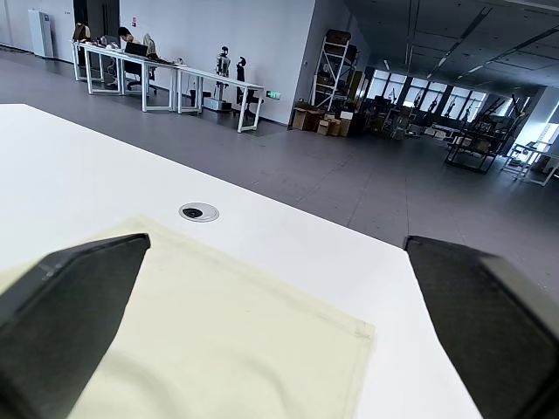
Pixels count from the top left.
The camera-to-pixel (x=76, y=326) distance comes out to 6.2cm.
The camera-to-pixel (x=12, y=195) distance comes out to 34.1cm.
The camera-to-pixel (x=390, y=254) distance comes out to 40.8cm.
